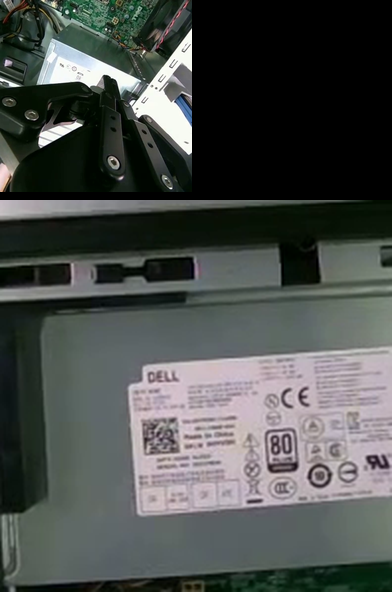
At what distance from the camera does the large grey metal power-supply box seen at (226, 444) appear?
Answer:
about 0.224 m
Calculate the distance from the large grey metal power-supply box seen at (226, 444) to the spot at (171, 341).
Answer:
about 0.033 m
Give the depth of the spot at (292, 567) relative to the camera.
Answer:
about 0.227 m
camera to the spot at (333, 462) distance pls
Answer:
about 0.226 m
